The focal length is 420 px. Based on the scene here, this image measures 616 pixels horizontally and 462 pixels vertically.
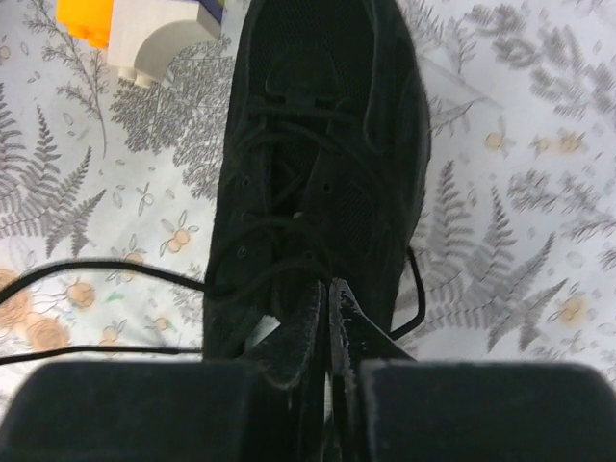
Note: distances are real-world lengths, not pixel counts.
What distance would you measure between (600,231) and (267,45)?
20.7 cm

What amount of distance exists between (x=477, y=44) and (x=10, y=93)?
11.46 inches

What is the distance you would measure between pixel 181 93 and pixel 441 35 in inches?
6.20

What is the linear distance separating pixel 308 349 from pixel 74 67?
0.876 feet

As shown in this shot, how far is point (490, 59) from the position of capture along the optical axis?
0.754ft

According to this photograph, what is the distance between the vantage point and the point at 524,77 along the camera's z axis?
228mm

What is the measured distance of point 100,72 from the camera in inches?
10.47

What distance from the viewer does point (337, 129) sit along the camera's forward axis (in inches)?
6.76

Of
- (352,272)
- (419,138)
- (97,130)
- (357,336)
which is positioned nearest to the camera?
(357,336)

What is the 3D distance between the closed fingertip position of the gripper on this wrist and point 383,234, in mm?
44

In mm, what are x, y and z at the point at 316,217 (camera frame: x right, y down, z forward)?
(3, -5, 163)

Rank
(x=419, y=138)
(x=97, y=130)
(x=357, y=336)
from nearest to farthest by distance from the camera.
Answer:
(x=357, y=336), (x=419, y=138), (x=97, y=130)

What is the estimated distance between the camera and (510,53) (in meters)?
0.228

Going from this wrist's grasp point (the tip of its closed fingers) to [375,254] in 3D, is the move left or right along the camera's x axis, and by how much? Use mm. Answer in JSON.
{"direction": "right", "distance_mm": 21}

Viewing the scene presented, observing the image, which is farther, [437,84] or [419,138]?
[437,84]

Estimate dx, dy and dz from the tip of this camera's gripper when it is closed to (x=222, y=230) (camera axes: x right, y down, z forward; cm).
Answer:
(-4.2, -2.0, 2.2)

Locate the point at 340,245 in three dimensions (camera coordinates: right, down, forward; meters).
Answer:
(0.013, 0.006, 0.166)

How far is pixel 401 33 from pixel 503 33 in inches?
3.11

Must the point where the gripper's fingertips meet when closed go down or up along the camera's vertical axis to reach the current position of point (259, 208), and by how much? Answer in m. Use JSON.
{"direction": "up", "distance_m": 0.029}

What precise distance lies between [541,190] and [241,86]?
174 millimetres

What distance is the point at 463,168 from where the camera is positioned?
0.776 feet

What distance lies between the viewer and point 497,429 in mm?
30

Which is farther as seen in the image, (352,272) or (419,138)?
(419,138)

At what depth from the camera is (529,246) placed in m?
0.234

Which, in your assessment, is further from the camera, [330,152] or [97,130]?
[97,130]

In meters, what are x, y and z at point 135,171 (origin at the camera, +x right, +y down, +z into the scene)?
(-0.108, -0.037, 0.267)

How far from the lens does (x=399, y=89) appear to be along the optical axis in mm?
188
